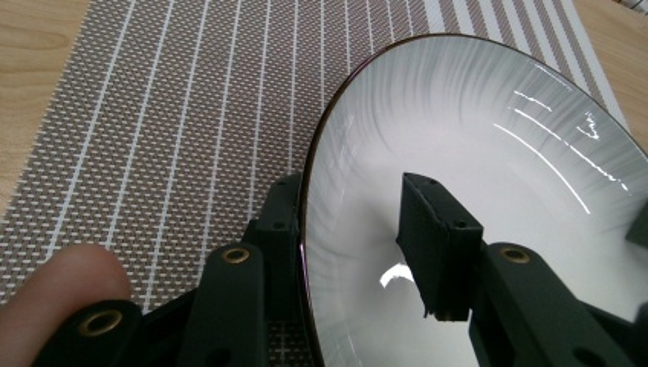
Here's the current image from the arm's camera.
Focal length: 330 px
the depth at the surface at (616,237)?
Answer: 6.0 inches.
depth from camera for the surface at (152,164)
Answer: 4.1 inches.
For this image, determine the depth of the surface at (179,86).
Answer: 4.6 inches.
Compute the depth difference, the surface at (482,158) minus the surface at (240,234).
Answer: 1.7 inches.
Length of the straight line joining the surface at (240,234) and the surface at (152,164)?
Answer: 1.4 inches.
